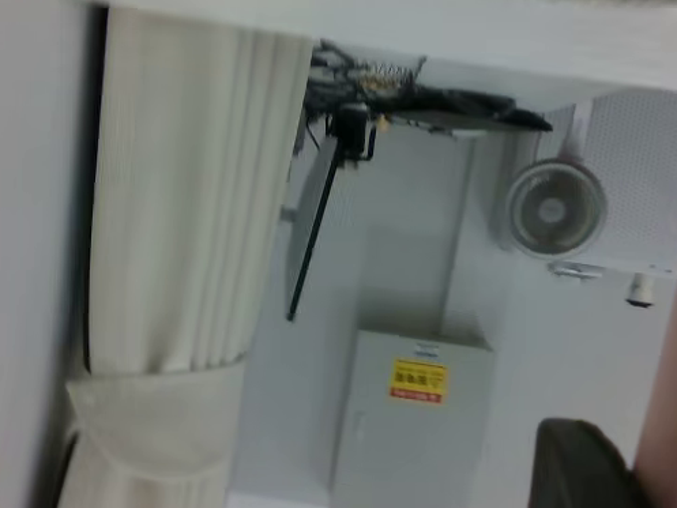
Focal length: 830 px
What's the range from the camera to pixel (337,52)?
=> Estimated at 52.1 in.
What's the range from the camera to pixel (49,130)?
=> Estimated at 25.5 in.
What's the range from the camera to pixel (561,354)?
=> Estimated at 131.0 in.
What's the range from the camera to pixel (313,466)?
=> Estimated at 134.3 in.
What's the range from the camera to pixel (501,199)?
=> Estimated at 130.1 in.
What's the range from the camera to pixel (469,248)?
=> Estimated at 130.9 in.
